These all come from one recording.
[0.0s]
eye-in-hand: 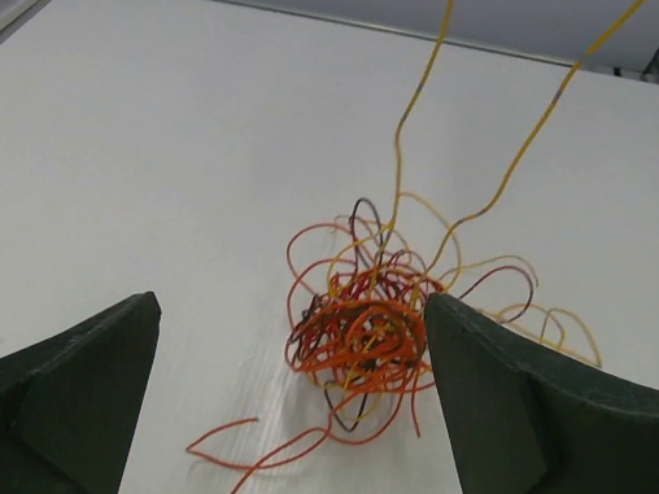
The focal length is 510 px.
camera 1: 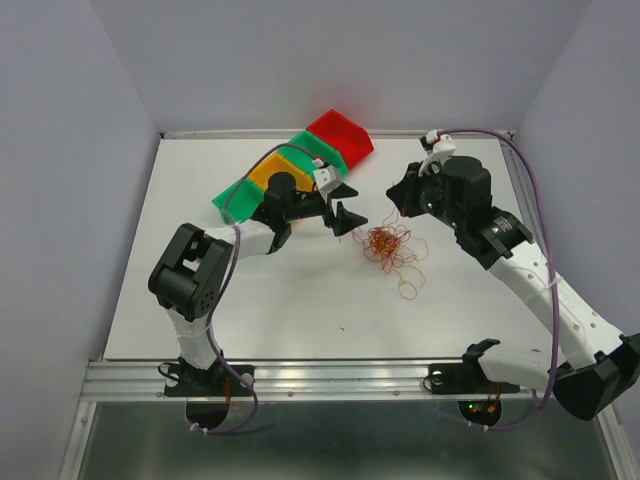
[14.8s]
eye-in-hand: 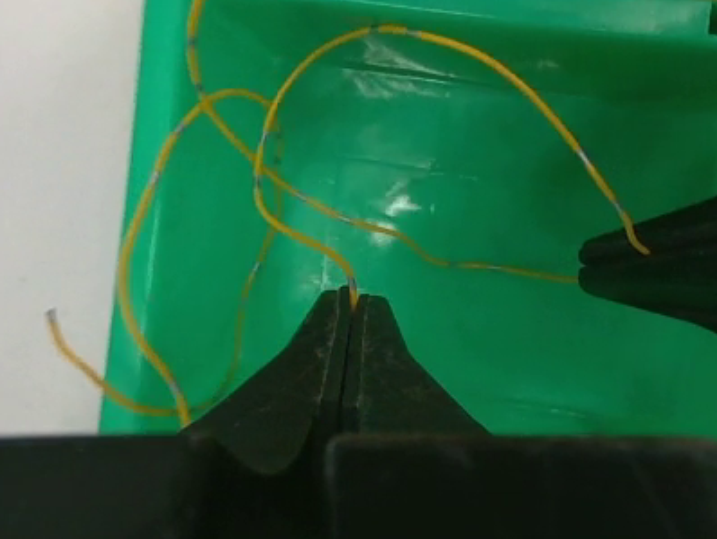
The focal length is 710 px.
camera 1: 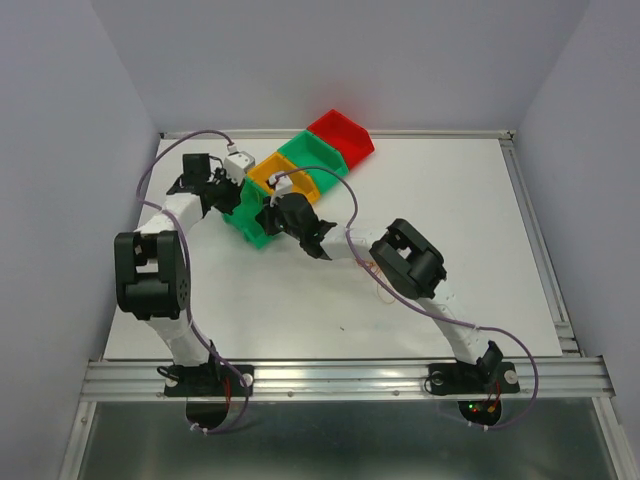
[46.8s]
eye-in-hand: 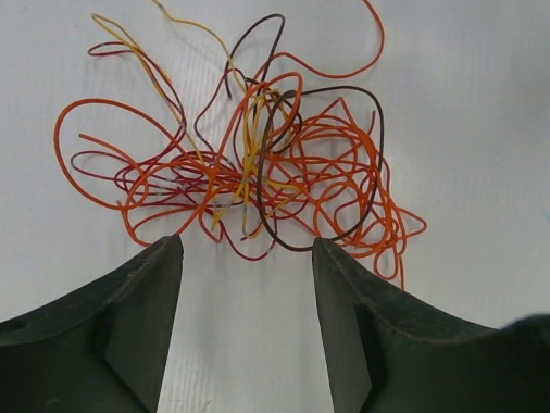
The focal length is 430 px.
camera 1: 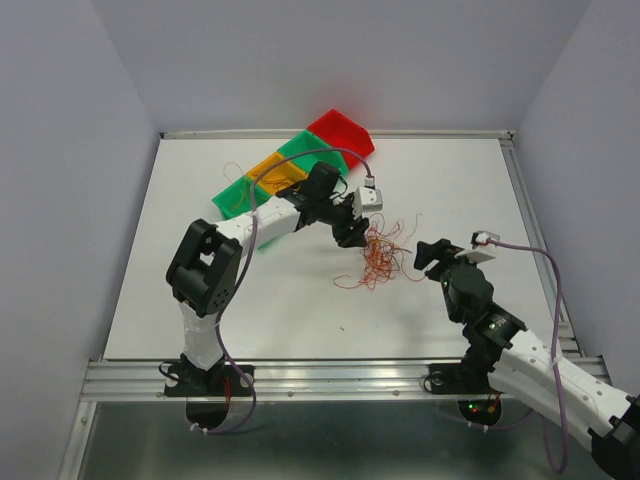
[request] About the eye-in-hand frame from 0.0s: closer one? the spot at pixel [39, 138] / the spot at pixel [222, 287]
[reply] The spot at pixel [222, 287].
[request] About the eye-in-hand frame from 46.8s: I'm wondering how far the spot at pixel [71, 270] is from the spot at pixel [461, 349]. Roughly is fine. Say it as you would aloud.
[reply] Two hundred thirty-eight millimetres.
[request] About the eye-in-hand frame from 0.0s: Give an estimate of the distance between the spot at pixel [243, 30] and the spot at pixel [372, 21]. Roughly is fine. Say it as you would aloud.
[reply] One hundred seventy-seven millimetres.
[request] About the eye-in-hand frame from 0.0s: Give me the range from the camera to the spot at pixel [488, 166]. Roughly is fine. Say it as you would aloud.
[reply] Four hundred fifty-nine millimetres.
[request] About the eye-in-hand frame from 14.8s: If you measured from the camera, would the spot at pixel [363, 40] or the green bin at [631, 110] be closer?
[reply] The spot at pixel [363, 40].
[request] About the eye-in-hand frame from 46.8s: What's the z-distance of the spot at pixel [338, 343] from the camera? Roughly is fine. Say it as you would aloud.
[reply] One hundred nine millimetres.
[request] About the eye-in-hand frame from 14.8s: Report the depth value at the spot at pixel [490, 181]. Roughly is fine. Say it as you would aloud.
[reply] Two hundred twenty millimetres.
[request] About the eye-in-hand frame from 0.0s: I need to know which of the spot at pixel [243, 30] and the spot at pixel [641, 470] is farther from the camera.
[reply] The spot at pixel [243, 30].
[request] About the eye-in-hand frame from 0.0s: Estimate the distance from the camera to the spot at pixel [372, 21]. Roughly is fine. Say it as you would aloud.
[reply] Six hundred forty-four millimetres.
